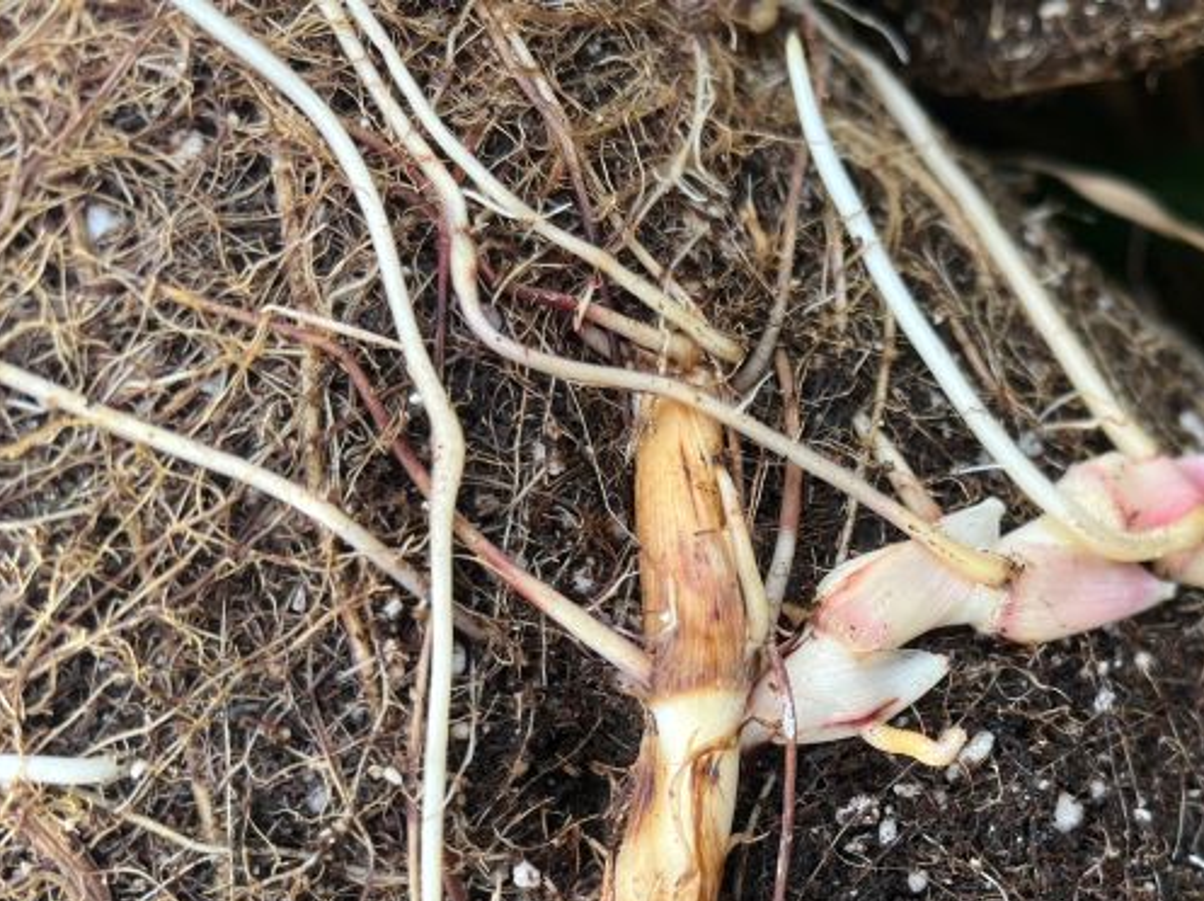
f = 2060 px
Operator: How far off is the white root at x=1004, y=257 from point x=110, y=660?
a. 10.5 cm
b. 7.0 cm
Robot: a
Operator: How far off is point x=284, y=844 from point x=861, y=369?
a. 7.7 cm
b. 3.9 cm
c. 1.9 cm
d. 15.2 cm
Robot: a
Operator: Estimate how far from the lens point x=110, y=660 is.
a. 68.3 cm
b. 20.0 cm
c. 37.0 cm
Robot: b
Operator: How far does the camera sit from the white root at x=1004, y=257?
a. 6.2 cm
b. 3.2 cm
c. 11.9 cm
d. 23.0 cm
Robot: d
